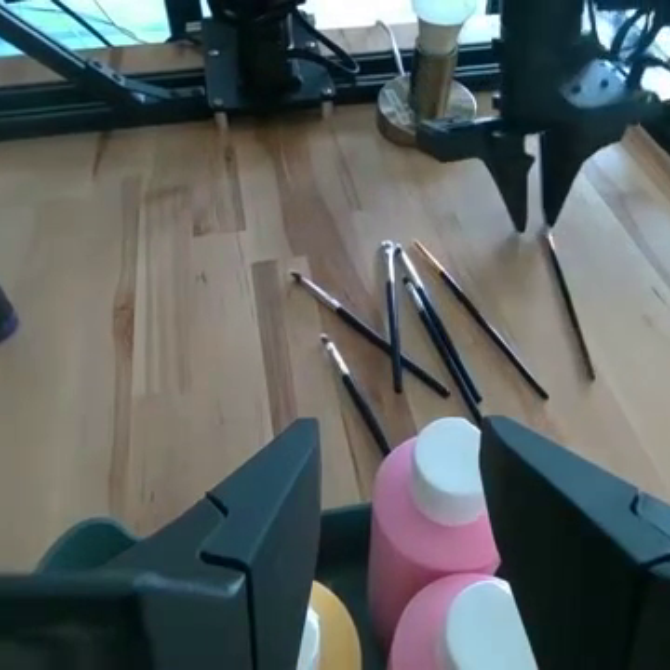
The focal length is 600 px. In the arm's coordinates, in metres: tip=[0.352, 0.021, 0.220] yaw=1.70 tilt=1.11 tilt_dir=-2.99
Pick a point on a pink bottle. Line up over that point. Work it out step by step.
Pink bottle: pixel (430, 527)
Where the gripper would land: (403, 611)
Offset right in the picture: about 0.009 m
Offset up in the picture: about 0.022 m
Picture right, in the arm's axes = (cos(yaw), sin(yaw)) = (cos(1.70), sin(1.70)) = (-0.129, 0.992)
Picture up, in the arm's axes = (-sin(yaw), cos(yaw)) = (-0.992, -0.129)
Move = offset right * picture right + offset up * picture up = 0.009 * (-0.129, 0.992) + 0.022 * (-0.992, -0.129) = (-0.023, 0.006) m
Target = tip + move = (0.352, 0.021) + (-0.023, 0.006) = (0.329, 0.027) m
Distance to move = sqrt((-0.023)^2 + 0.006^2) = 0.024 m
Already lined up (within 0.02 m)? 0.024 >= 0.02, so no
